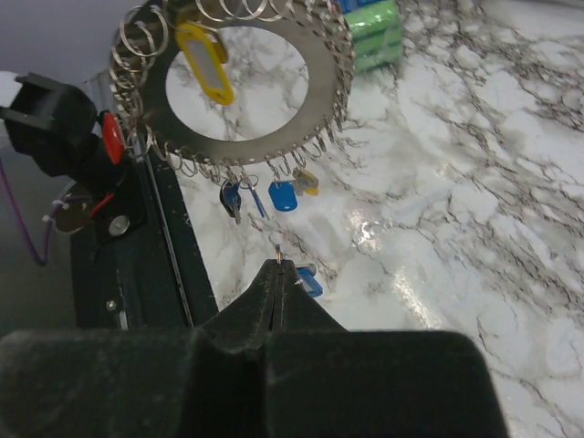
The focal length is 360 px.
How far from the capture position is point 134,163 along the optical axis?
1.640ft

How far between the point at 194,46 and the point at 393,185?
0.781 feet

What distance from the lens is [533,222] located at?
0.296m

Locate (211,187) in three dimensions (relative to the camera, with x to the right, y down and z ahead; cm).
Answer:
(-10.0, -4.0, 43.3)

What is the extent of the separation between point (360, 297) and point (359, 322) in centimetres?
2.2

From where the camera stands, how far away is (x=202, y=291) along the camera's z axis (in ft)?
1.209

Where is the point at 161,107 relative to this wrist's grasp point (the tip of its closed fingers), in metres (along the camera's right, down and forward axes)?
(-0.064, -0.080, 0.040)

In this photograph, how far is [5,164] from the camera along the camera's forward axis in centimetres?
61.1

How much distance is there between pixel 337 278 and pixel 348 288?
1.4 centimetres

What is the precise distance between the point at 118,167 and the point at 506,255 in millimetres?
454

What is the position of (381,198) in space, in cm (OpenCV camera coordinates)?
(8.6, -2.2, 35.2)

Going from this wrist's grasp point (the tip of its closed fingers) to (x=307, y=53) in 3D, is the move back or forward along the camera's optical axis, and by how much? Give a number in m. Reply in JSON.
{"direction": "forward", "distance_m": 0.034}

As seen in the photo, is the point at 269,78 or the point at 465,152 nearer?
the point at 465,152

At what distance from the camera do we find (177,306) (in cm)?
37.0

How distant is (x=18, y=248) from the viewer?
0.492 meters

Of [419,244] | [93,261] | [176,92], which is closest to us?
[419,244]

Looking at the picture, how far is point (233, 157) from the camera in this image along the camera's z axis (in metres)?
0.228

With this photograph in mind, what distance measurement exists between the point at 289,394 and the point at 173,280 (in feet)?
1.256

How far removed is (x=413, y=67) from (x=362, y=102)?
7.3cm

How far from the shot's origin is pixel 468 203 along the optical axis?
0.321 metres

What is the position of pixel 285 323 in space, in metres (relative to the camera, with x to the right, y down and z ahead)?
(-0.002, 0.023, 0.082)

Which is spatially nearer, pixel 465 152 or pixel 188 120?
pixel 465 152

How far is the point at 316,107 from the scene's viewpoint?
0.691ft

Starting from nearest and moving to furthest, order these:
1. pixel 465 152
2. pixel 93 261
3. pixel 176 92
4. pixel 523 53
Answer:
pixel 465 152, pixel 523 53, pixel 93 261, pixel 176 92

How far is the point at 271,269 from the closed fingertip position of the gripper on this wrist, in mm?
19

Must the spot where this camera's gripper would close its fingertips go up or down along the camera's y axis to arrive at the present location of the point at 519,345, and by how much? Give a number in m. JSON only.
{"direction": "down", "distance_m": 0.071}

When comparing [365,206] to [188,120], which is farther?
[188,120]
